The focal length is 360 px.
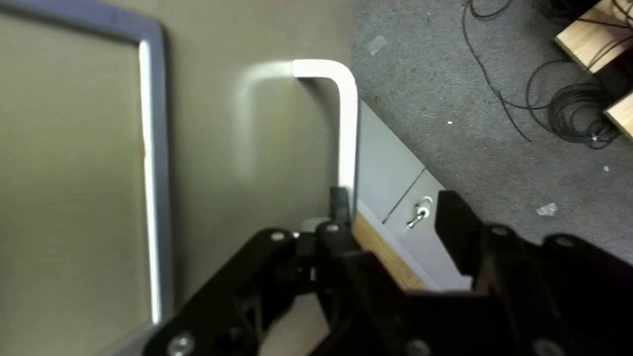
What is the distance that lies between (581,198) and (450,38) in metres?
0.67

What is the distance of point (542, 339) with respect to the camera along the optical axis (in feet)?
0.23

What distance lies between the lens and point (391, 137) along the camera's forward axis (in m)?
1.13

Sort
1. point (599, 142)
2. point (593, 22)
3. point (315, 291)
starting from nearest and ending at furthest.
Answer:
point (315, 291) < point (593, 22) < point (599, 142)

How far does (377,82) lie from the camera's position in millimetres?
1331

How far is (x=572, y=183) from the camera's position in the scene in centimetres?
116.8

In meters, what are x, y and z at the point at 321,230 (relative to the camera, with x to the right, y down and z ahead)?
(0.001, 0.018, 0.125)

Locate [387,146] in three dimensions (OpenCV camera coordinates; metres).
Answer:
(0.181, -0.087, 0.965)

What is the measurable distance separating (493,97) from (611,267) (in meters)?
1.25

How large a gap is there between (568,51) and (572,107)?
0.614ft

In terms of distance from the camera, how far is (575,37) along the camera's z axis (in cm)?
103.1

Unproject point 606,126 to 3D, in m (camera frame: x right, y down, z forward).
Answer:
(0.884, -0.160, 1.119)

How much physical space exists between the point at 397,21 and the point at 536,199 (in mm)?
771

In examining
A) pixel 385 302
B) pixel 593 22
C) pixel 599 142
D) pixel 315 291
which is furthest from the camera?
pixel 599 142

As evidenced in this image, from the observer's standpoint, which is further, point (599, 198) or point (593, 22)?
point (599, 198)

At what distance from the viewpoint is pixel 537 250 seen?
0.394ft

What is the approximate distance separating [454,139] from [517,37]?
370 mm

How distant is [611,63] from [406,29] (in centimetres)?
62.7

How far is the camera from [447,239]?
0.497 feet

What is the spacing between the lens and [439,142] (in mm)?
1285

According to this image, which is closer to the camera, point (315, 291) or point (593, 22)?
point (315, 291)

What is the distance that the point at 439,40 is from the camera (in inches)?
49.08

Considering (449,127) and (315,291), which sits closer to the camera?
(315,291)
